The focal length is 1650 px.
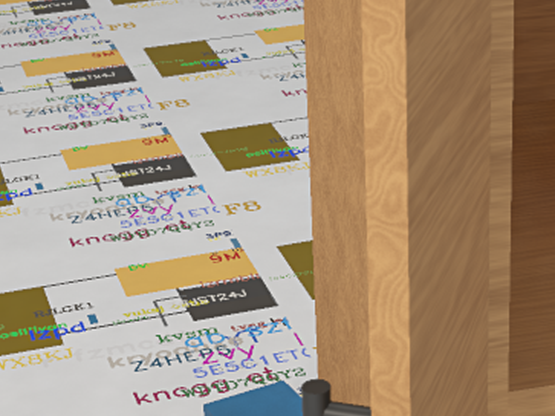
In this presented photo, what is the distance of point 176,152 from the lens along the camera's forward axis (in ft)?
5.499

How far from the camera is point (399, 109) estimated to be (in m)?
0.519

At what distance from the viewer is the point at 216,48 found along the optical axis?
1.958 m

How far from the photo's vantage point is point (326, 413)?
609 mm

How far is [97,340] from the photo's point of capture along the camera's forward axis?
4.369 ft
